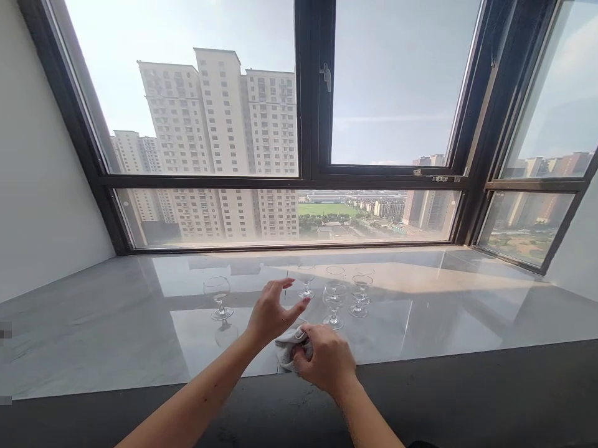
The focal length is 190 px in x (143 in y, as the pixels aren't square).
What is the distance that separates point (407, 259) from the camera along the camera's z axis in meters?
0.949

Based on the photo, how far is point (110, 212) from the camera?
3.222 ft

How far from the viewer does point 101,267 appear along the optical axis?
939 mm

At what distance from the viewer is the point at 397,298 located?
22.07 inches

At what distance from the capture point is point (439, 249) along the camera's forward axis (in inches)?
40.59

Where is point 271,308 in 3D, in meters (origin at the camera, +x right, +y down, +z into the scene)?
(-0.047, 0.201, 0.354)

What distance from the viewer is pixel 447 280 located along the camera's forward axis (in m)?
0.652

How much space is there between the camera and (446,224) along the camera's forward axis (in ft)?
3.564

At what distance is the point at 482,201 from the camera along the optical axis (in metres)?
0.902

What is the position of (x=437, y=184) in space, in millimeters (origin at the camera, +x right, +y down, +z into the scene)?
(720, -276, 931)

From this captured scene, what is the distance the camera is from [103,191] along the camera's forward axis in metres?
0.942

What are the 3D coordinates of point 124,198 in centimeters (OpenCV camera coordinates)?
(-80.7, -15.6, 100.4)
